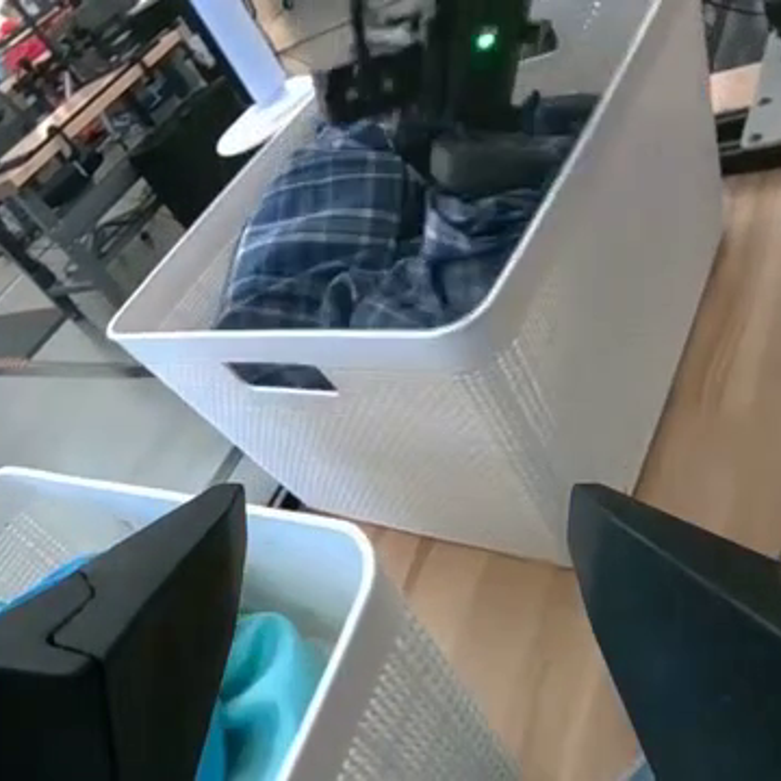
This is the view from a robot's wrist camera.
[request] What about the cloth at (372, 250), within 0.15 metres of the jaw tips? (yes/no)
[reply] No.
